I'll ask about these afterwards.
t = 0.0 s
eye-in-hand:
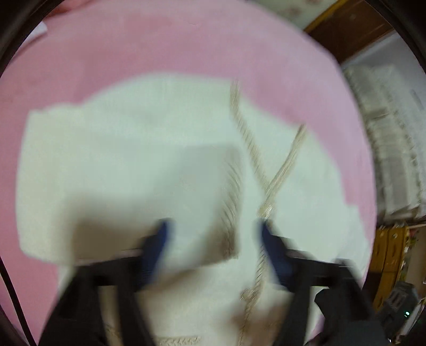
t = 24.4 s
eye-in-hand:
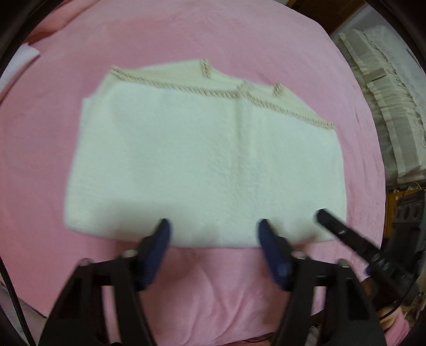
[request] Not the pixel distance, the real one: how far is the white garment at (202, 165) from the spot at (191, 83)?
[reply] 190 millimeters
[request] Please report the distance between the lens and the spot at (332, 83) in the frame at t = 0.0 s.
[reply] 386 millimeters
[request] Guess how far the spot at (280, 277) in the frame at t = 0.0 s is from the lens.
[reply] 67 millimeters
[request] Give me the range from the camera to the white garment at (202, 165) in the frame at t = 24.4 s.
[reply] 295 millimeters
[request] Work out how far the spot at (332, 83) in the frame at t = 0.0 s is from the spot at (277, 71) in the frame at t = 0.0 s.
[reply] 363 millimeters
